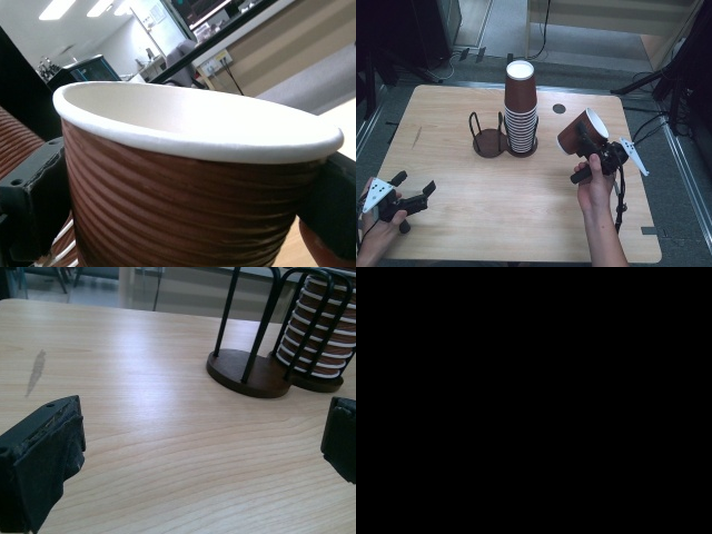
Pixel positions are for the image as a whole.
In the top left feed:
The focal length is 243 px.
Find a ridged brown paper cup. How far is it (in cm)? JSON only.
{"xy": [191, 184], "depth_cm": 5.0}
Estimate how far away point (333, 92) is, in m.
1.532
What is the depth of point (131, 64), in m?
3.930
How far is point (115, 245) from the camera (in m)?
0.061
